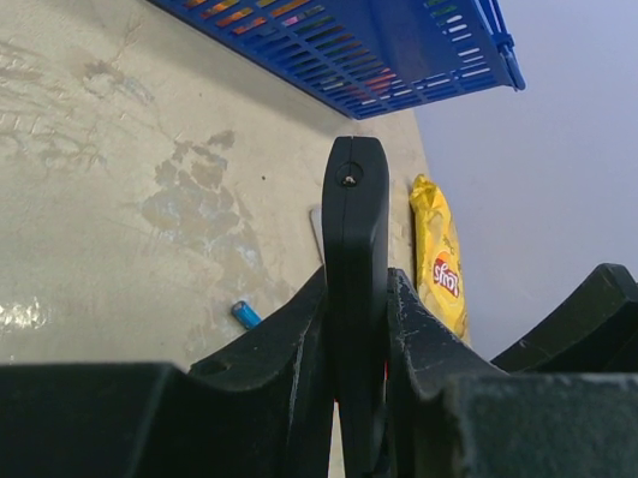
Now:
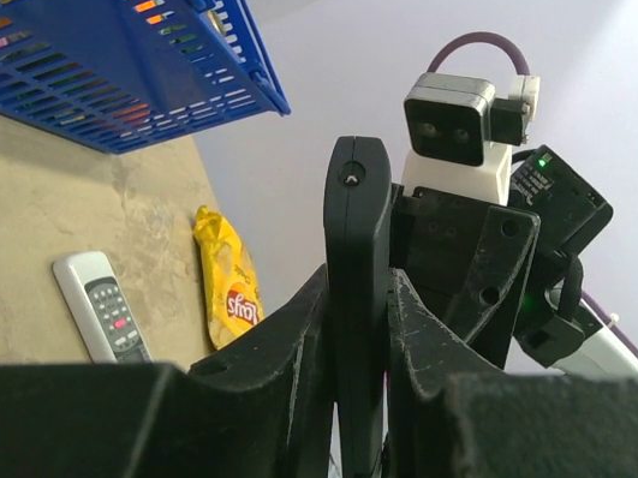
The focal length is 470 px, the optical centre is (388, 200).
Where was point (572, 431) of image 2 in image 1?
on the gripper
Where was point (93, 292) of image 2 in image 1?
hidden
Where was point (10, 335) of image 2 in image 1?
[283, 266]
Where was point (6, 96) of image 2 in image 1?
[292, 64]
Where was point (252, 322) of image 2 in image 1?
[453, 293]
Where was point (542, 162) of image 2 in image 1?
out of view
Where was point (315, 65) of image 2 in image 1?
[540, 40]
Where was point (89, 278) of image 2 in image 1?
hidden
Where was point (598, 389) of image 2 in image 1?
on the gripper
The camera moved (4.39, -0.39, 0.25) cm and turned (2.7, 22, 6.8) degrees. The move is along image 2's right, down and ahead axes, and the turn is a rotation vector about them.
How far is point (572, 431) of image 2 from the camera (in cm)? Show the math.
In image 1: it moves with the camera, so can't triangulate
Estimated depth ≈ 3.0 cm
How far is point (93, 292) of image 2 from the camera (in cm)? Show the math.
In image 1: hidden, so can't triangulate
Estimated depth ≈ 38.1 cm
